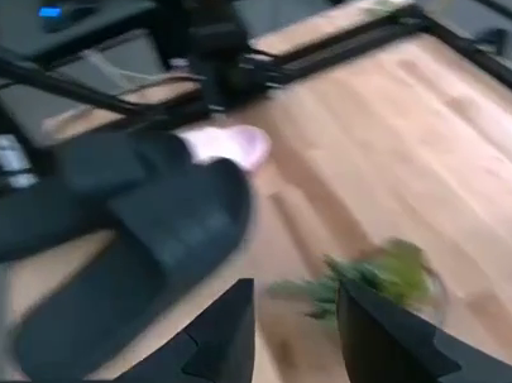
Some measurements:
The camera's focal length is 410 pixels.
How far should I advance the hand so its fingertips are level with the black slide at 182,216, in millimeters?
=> ~226 mm
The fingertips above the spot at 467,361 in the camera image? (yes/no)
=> yes
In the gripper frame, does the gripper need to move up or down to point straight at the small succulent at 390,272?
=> down
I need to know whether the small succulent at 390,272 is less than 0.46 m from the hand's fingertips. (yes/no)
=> yes
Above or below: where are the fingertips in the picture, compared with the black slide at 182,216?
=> below
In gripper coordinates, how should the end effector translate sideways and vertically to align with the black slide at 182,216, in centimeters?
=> 7.7 cm left; 5.9 cm down
